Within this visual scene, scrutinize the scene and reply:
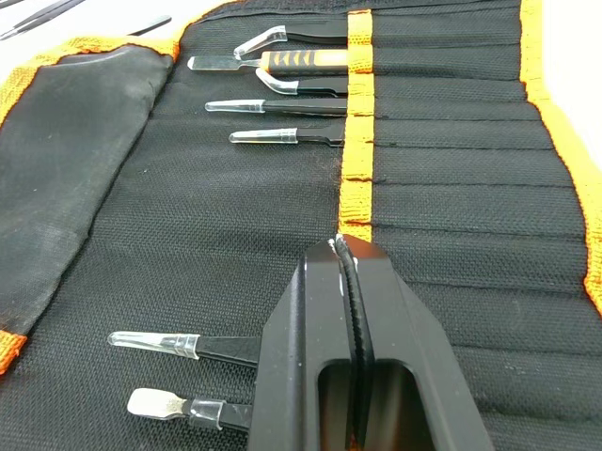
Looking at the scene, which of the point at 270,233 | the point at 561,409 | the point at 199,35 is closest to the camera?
the point at 561,409

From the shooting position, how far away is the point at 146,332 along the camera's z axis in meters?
0.104

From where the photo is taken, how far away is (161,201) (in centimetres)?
12.9

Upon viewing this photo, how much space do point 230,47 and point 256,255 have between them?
4.61 inches

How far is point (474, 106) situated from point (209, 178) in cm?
10.7

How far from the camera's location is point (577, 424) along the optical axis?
3.23 inches

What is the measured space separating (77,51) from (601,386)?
223 mm

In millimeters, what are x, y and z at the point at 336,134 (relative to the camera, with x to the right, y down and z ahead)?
(13, -33, 140)

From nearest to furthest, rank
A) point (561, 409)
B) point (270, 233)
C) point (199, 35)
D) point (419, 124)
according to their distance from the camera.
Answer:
point (561, 409), point (270, 233), point (419, 124), point (199, 35)

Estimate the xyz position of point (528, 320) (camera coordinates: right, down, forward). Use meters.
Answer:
(0.060, 0.026, 0.095)

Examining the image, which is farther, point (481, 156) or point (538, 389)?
point (481, 156)

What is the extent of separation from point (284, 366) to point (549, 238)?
0.302 feet

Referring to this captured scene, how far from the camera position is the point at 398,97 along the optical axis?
150 mm

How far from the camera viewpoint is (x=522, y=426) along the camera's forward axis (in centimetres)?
8.3

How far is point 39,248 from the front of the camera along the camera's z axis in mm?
118

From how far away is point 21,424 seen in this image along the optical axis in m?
0.093

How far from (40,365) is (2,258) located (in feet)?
0.129

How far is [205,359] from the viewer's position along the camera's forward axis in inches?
3.87

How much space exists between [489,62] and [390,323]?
0.466ft

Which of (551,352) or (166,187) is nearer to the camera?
(551,352)

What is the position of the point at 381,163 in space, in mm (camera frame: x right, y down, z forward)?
(28, -20, 129)

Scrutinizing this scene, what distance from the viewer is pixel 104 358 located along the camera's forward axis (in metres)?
0.101
